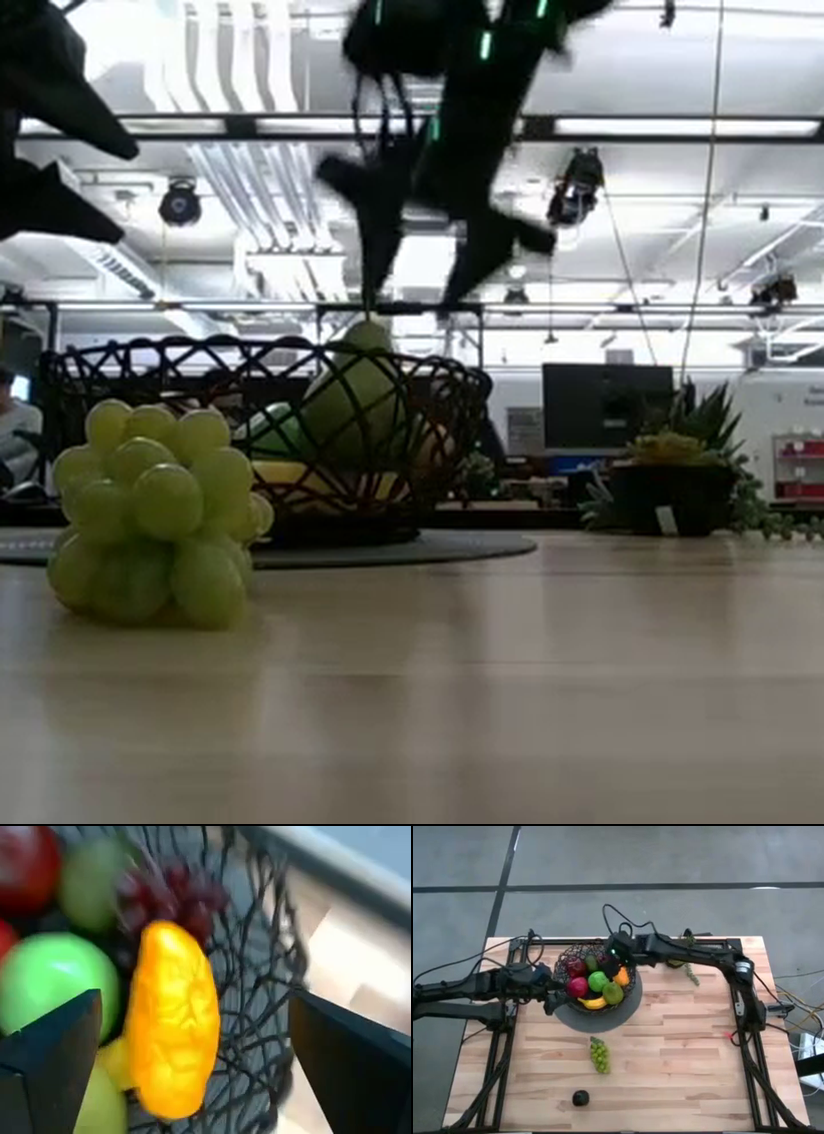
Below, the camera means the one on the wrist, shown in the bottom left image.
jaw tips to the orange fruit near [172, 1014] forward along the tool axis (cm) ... 6
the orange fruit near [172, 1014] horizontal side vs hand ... left
